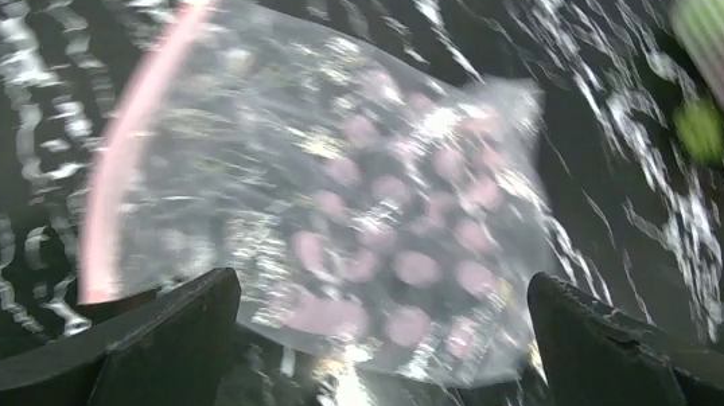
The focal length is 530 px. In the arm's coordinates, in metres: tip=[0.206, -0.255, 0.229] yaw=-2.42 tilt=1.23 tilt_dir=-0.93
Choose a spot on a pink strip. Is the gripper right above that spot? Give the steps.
Pink strip: at (116, 161)
Spot straight below the gripper: (311, 361)
Error right in the image ≈ -0.144 m
Error up in the image ≈ 0.130 m
Image right, in the arm's axes = (cos(yaw), sin(yaw)) = (cos(-2.42), sin(-2.42)) = (-0.751, -0.661)
Image up, in the arm's axes = (-sin(yaw), cos(yaw)) = (0.661, -0.751)
Move = error right · image right + error up · image up = -0.144 · (-0.751, -0.661) + 0.130 · (0.661, -0.751) = (0.194, -0.002) m
New position = tip + move = (0.206, -0.255) + (0.194, -0.002) = (0.400, -0.257) m
Length of the move = √(0.194² + (-0.002)²) = 0.194 m
Lined up (within 0.02 m)? 0.194 ≥ 0.02, so no
